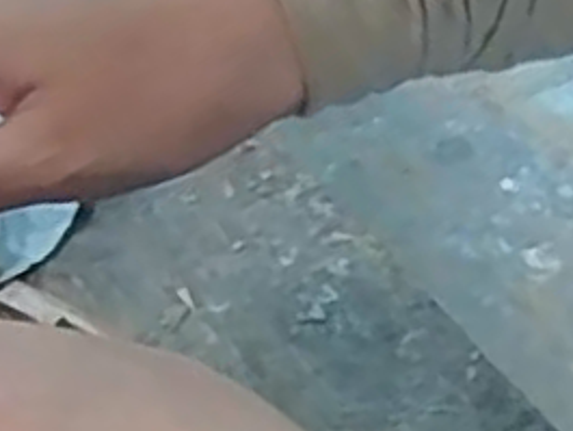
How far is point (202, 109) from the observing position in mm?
272

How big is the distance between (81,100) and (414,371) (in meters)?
0.194

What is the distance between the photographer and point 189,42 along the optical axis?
26.8 cm

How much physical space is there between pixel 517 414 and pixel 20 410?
273mm

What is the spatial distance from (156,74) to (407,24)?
0.176 feet

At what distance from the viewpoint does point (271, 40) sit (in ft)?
0.882

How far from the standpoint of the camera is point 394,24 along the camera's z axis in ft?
0.906

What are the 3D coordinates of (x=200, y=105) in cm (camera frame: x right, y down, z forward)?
(-1.8, -2.3, 27.1)

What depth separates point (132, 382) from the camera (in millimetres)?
170

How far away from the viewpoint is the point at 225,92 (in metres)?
0.272

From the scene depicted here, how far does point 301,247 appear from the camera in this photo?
46.1cm

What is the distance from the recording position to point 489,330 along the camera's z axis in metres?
1.482

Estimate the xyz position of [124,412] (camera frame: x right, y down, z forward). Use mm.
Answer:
(-20, 25, 165)

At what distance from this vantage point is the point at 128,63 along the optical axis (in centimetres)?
26.8

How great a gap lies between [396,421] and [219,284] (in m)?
0.081

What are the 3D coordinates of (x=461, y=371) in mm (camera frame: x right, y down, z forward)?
(57, 51, 426)
